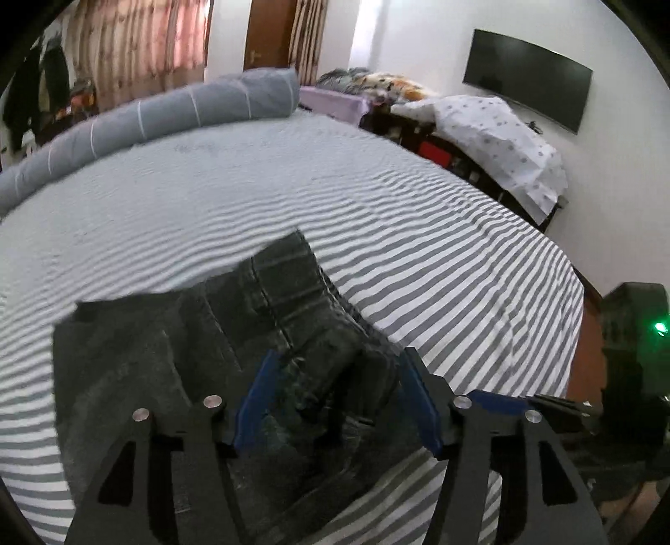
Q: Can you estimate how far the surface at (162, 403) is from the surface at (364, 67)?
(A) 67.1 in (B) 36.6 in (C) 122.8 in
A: C
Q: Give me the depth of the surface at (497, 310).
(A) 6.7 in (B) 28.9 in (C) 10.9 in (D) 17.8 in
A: C
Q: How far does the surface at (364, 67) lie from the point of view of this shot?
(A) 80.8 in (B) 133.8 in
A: A
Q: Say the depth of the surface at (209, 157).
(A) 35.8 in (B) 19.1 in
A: B
